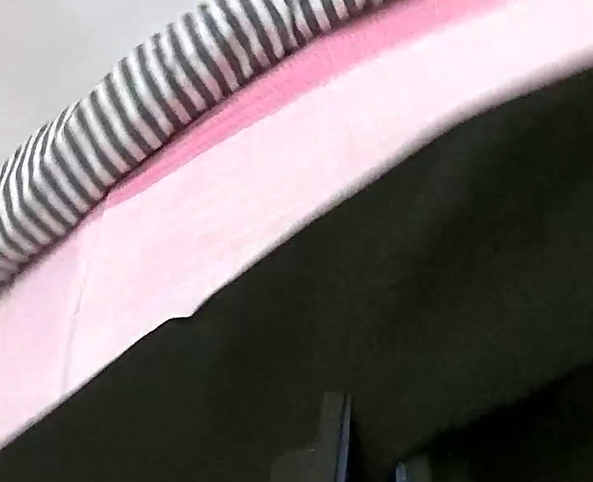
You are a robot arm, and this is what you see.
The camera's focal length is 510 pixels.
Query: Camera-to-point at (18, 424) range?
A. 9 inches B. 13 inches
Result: B.
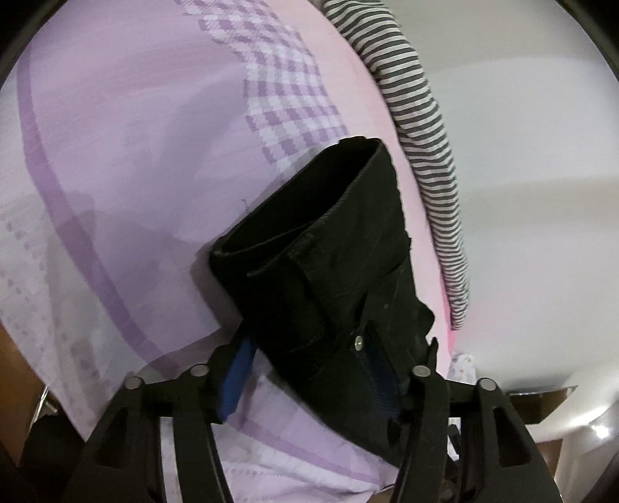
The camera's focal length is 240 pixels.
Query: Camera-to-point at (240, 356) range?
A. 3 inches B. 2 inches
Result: A.
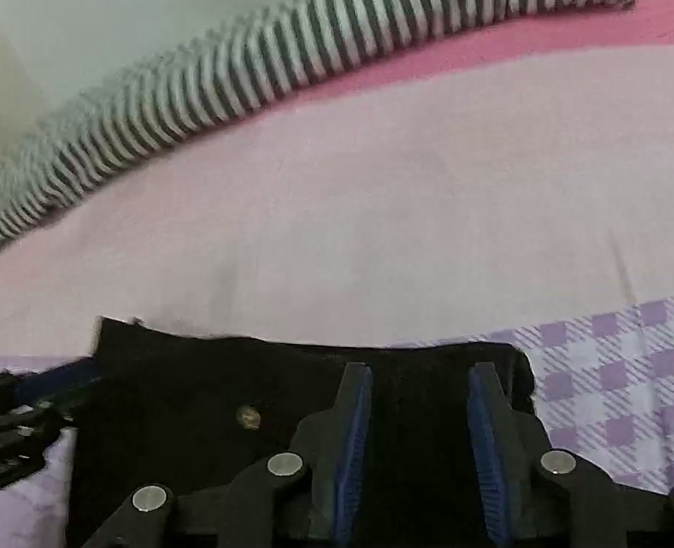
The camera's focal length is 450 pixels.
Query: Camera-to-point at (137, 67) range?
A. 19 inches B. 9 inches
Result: A.
